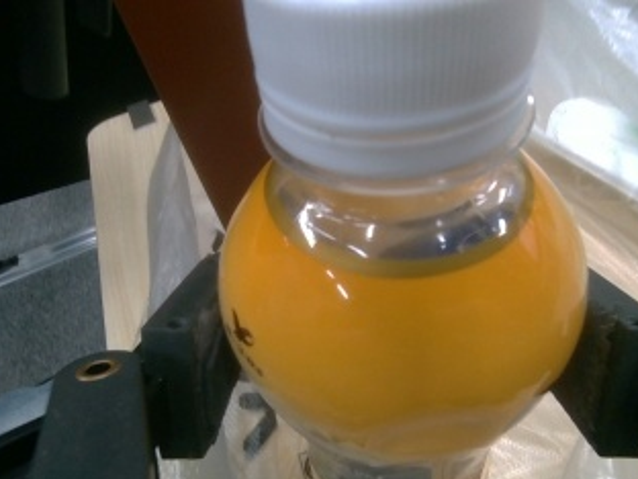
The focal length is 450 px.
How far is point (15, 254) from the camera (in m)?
1.282
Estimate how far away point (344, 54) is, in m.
0.047
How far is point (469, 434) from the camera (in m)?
0.066
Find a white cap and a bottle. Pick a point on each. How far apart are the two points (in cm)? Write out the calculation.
White cap: pixel (391, 76), depth ≈ 4.8 cm
Bottle: pixel (403, 263), depth ≈ 5.9 cm
Gap across the image ≈ 2.1 cm
Depth gap = 5.9 − 4.8 = 1.1 cm
Total distance = √(gap across the image² + depth gap²) = √(2.1² + 1.1²) = 2.4 cm
